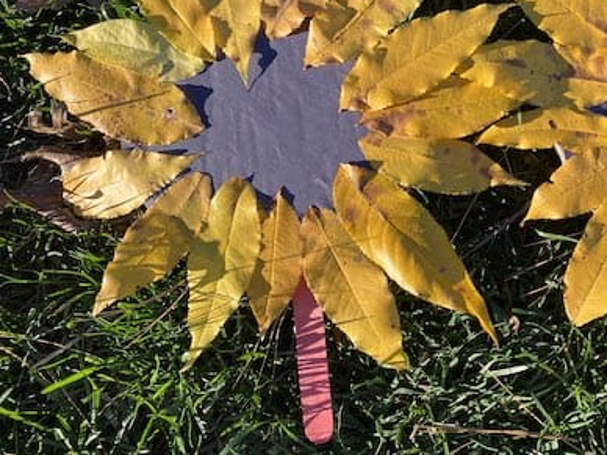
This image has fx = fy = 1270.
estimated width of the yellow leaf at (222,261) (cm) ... 3.9
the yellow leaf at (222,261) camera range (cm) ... 72.9
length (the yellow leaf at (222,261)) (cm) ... 11.2
